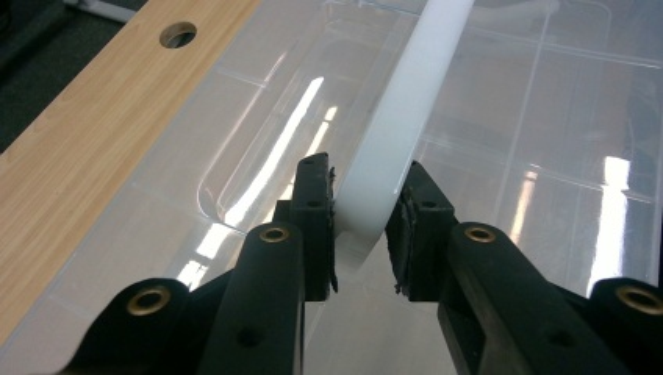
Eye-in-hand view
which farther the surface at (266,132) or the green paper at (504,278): not in the image
